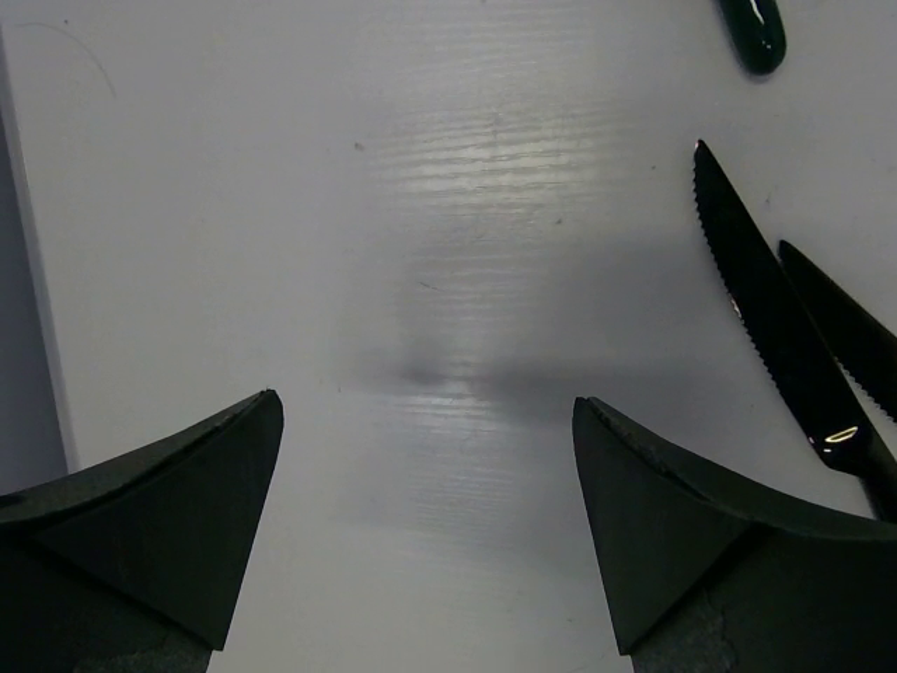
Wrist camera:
How far away along the pointing direction is the black serrated knife at pixel [808, 377] from the gripper fingertips?
Answer: Roughly 25 mm.
lateral offset of the black serrated knife at pixel [808, 377] from the gripper fingers?
Answer: 126 mm right.
